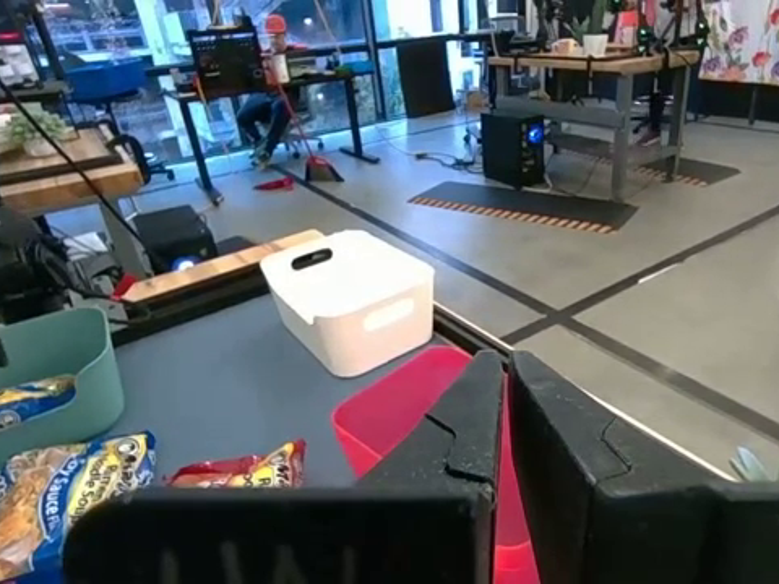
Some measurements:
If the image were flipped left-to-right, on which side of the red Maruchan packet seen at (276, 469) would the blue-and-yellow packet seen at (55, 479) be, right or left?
right
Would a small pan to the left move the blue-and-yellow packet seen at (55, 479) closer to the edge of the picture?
no
